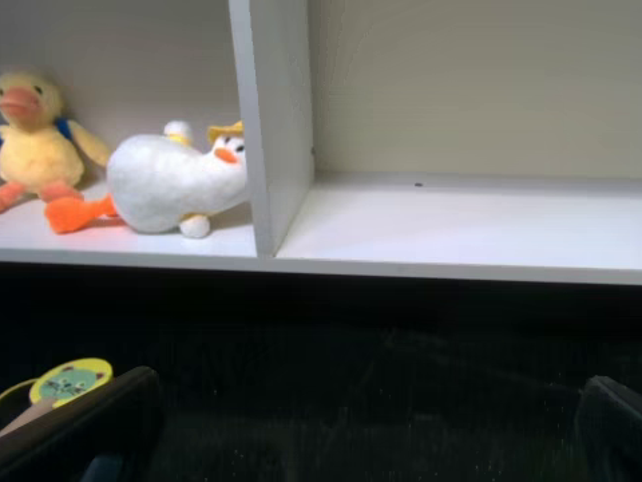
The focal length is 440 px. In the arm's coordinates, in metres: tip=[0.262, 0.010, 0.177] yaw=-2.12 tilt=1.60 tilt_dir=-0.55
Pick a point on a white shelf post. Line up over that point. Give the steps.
White shelf post: at (266, 121)
Where the gripper would land: below the image
Gap right in the image ~ -0.078 m
Gap up in the image ~ 0.233 m
Image right, in the arm's axes = (cos(yaw), sin(yaw)) = (cos(-2.12), sin(-2.12)) = (-0.522, -0.853)
Image up, in the arm's axes = (-sin(yaw), cos(yaw)) = (0.853, -0.522)
Move = gap right * image right + gap up * image up = -0.078 * (-0.522, -0.853) + 0.233 * (0.853, -0.522) = (0.239, -0.055) m
New position = tip + move = (0.262, 0.010) + (0.239, -0.055) = (0.501, -0.045) m
Length of the move = sqrt(0.239**2 + (-0.055)**2) = 0.245 m
Lined up before the move (within 0.02 m)? 0.245 >= 0.02, so no
